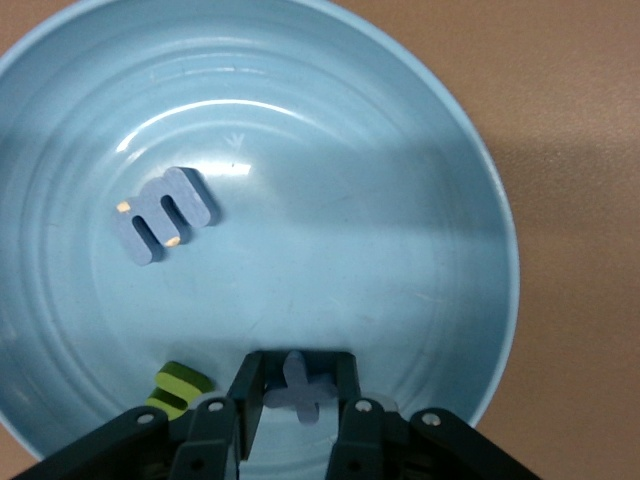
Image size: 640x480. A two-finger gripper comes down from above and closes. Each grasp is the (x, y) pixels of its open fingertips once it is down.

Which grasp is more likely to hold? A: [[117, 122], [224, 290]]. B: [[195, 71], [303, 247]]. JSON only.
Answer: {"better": "A", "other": "misses"}

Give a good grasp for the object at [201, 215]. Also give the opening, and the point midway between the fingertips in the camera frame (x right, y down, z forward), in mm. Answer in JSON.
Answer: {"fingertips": [[127, 160], [200, 267]], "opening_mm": 48, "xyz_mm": [-60, -11, 146]}

